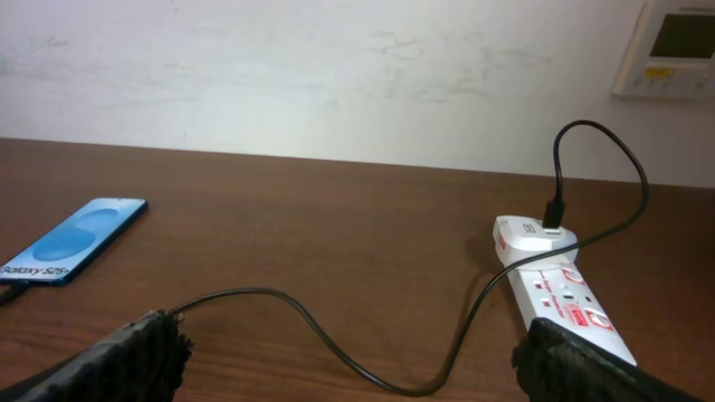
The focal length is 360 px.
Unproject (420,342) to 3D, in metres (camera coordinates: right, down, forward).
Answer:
(0.055, 0.119, 0.301)

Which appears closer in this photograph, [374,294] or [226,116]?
[374,294]

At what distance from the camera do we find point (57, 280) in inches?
13.35

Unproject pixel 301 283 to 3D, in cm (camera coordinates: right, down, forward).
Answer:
(-5.3, 8.2, 35.9)

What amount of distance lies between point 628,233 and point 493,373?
0.321m

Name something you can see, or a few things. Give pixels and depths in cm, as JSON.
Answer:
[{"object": "white wall", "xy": [335, 78], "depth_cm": 56.9}, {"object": "wall controller", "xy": [670, 45], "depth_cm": 48.9}]

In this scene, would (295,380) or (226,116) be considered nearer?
(295,380)

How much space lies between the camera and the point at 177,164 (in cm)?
59.6

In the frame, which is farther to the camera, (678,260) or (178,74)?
(178,74)

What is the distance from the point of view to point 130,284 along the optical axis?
0.348 m

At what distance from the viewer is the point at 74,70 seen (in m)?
0.603

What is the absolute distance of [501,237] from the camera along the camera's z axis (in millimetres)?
358

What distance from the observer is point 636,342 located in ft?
1.021

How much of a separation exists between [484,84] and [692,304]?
367mm

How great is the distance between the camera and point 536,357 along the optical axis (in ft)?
0.291

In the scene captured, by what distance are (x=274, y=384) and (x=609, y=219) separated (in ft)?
1.575

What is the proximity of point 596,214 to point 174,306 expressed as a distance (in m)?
0.536

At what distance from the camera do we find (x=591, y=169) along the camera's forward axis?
0.601 m
